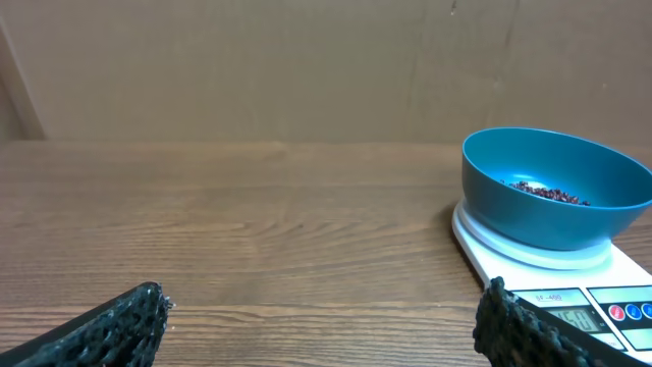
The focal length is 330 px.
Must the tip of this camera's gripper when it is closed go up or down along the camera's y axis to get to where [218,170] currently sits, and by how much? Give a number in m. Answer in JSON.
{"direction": "up", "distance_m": 0.055}

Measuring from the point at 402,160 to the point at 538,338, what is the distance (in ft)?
1.637

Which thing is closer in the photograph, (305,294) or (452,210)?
(305,294)

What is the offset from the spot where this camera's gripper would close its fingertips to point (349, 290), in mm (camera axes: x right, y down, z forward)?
(22, 67, 219)

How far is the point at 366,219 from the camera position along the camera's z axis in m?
0.412

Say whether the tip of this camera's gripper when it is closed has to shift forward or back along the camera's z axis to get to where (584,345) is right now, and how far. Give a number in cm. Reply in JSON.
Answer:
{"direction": "back", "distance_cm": 3.4}

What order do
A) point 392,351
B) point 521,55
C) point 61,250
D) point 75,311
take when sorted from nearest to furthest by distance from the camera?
point 392,351
point 75,311
point 61,250
point 521,55

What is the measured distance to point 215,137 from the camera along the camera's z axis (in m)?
0.615

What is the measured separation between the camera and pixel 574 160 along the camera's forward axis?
0.374 meters

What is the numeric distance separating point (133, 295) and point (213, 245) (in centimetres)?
29.8

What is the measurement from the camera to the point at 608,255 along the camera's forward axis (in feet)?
1.018

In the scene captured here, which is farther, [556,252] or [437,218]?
[437,218]

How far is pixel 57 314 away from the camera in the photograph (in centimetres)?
28.5

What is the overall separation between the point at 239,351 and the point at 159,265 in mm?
138

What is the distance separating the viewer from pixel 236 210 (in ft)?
1.389

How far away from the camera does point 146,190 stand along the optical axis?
0.464 m

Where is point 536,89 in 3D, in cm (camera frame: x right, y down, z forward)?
(36.9, -16.8, 58.0)

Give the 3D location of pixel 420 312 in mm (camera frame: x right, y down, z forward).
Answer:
(82, 114, 294)

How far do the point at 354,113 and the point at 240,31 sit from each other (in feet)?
0.759

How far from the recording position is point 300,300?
0.303 meters

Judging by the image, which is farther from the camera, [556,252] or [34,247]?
[34,247]

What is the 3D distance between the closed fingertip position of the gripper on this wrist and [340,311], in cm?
21.4

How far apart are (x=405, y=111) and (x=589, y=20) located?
31.6cm

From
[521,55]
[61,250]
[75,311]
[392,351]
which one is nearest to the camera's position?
[392,351]

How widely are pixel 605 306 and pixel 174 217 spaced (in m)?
0.448

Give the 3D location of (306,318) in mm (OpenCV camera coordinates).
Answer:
(-19, 116, 287)

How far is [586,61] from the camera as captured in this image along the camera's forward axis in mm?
558
